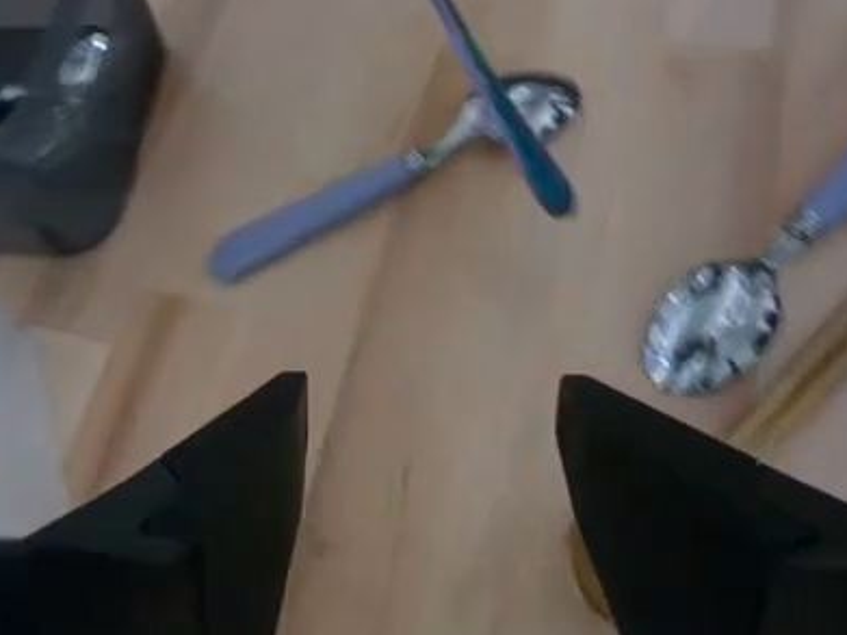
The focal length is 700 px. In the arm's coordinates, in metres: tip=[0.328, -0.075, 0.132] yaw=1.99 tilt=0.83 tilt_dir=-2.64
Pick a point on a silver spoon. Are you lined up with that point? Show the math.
Silver spoon: at (787, 239)
Spot straight below the gripper: (453, 538)
Offset right in the image ≈ 0.126 m
Offset up in the image ≈ 0.098 m
Image right, in the arm's axes = (cos(yaw), sin(yaw)) = (cos(1.99), sin(1.99)) = (-0.407, 0.913)
Image up, in the arm's axes = (-sin(yaw), cos(yaw)) = (-0.913, -0.407)
Move = offset right × image right + offset up × image up = 0.126 × (-0.407, 0.913) + 0.098 × (-0.913, -0.407) = (-0.141, 0.075) m
New position = tip + move = (0.328, -0.075) + (-0.141, 0.075) = (0.187, 0.000) m
Distance to move = √((-0.141)² + 0.075²) = 0.160 m
Lined up (within 0.02 m)? 0.160 ≥ 0.02, so no
